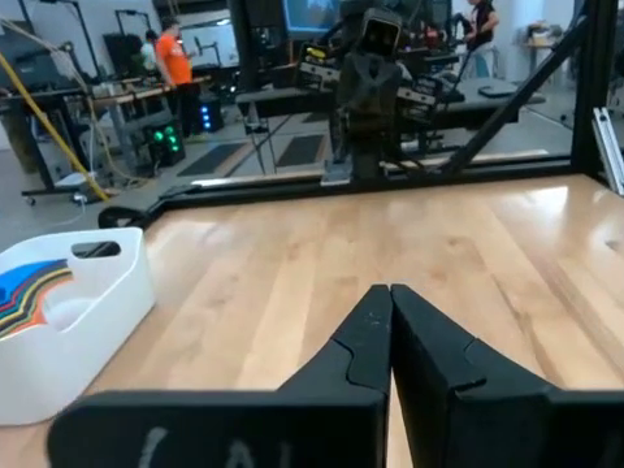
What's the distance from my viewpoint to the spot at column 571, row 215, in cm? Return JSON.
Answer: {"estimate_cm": 53.0}
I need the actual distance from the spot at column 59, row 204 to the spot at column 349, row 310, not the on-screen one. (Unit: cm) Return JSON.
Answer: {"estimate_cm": 429.3}
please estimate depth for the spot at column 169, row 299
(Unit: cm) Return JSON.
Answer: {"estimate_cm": 48.4}
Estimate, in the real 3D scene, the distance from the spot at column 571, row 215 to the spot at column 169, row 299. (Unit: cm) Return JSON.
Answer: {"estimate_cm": 51.5}
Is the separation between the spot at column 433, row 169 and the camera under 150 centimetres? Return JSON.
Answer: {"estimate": true}
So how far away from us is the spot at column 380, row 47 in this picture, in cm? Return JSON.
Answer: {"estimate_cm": 51.8}
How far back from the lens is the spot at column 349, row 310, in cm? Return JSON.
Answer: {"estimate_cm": 41.1}
